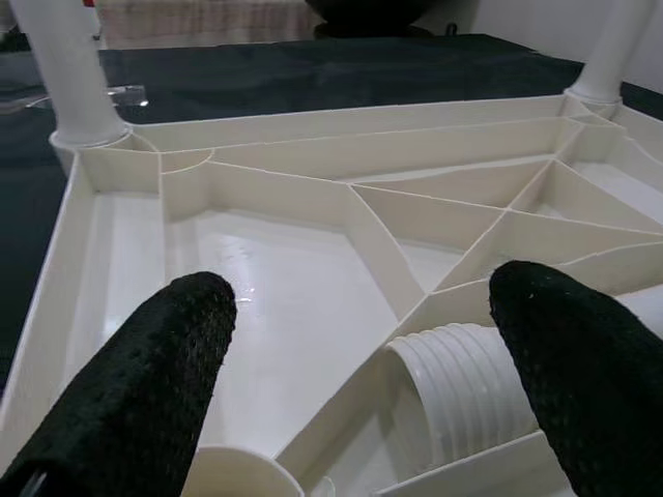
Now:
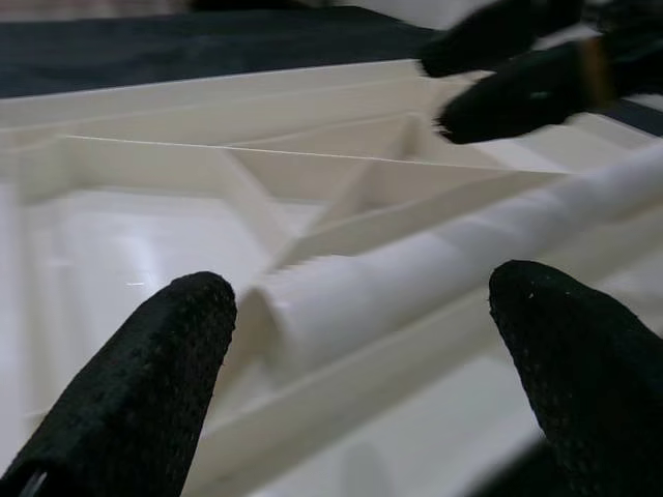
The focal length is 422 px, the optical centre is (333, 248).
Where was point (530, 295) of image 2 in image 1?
on the gripper
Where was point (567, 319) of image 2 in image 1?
on the gripper
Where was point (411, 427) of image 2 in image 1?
out of view
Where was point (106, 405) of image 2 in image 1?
on the gripper
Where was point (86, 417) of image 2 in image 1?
on the gripper
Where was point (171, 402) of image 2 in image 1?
on the gripper
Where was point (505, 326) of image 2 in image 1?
on the gripper
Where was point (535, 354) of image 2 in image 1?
on the gripper
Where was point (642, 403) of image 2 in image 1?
on the gripper
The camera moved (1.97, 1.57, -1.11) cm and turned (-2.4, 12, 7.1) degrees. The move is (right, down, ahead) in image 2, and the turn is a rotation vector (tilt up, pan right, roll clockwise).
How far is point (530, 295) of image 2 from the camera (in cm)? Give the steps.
Same point in image 1: it moves with the camera, so can't triangulate
Depth by eye ≈ 8.5 cm
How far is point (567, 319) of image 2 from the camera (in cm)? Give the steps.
Same point in image 1: it moves with the camera, so can't triangulate
Depth by eye ≈ 7.5 cm
